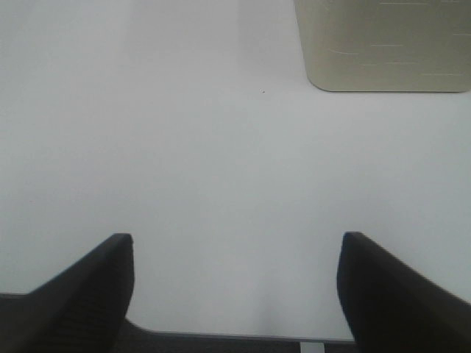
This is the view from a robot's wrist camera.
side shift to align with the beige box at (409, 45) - Right by 0.187 m.
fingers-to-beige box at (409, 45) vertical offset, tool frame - Up by 0.049 m.
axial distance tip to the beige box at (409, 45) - 0.300 m.
